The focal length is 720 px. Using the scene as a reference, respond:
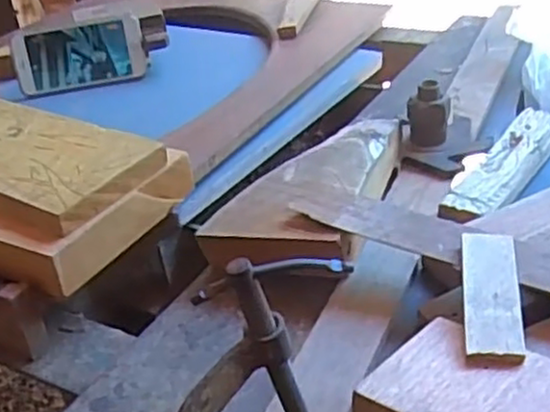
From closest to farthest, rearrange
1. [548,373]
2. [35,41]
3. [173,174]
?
[548,373] → [173,174] → [35,41]

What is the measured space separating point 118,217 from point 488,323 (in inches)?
10.77

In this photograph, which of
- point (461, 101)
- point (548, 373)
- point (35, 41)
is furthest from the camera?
point (35, 41)

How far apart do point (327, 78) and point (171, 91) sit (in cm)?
22.1

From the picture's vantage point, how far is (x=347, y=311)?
1.596 ft

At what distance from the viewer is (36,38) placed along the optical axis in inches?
34.24

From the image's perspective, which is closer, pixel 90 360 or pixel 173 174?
pixel 90 360

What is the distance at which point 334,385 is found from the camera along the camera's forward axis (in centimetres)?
43.7

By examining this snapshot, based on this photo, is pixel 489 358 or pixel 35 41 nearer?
pixel 489 358

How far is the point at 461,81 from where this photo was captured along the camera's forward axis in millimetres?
769

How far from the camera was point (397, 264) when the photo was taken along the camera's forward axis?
0.531m

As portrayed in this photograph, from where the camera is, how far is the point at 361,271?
52.6 centimetres

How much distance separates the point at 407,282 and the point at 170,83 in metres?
0.515

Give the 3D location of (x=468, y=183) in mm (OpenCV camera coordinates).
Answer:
(159, -19, 589)

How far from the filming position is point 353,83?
84.2 centimetres

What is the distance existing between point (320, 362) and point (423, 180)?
0.225 meters

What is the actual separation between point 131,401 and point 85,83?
53.3 centimetres

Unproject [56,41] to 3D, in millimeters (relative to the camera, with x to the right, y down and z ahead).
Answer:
(-266, -200, 872)

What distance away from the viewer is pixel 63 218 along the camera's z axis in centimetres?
48.9

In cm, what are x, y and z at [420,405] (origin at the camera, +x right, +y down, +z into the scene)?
(7.6, 10.4, 37.5)

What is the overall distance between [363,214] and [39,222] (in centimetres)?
22.6

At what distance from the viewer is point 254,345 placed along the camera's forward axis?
0.334m

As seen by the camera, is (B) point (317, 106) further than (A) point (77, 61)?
No
